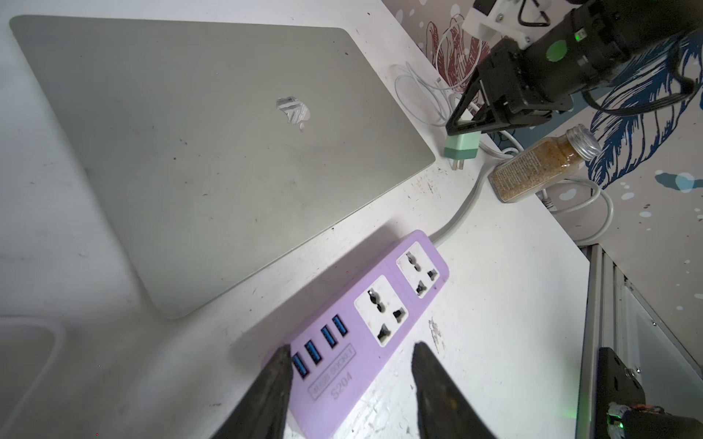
Question: depth of the purple power strip
(A) 2.6 cm
(B) 4.9 cm
(C) 16.8 cm
(D) 9.1 cm
Answer: C

Question: i wonder if the spice jar is wider than 4 cm
(A) No
(B) Yes
Answer: B

Question: In this picture, how far from the camera is the spice jar?
(A) 31.8 cm
(B) 128.3 cm
(C) 63.8 cm
Answer: A

Question: Please tell me the depth of the charger as seen from the camera.
(A) 13.3 cm
(B) 141.3 cm
(C) 29.3 cm
(D) 64.3 cm
Answer: C

